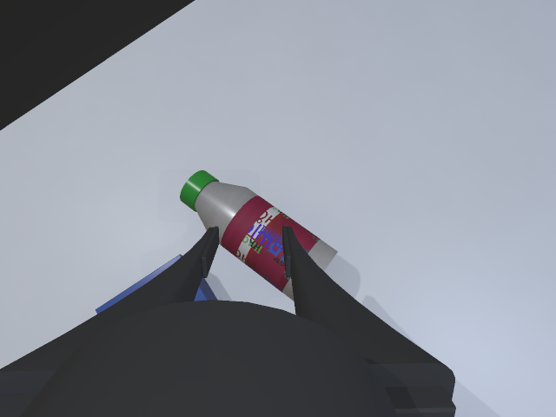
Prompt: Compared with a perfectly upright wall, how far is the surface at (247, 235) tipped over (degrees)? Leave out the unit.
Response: 67

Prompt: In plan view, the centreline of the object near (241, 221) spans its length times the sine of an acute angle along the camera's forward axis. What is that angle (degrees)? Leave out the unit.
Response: 37

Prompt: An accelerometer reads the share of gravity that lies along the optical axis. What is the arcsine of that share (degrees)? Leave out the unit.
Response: 71

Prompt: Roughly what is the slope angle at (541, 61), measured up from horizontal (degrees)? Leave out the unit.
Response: 0

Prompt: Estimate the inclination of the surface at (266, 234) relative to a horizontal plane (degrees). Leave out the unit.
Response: 2

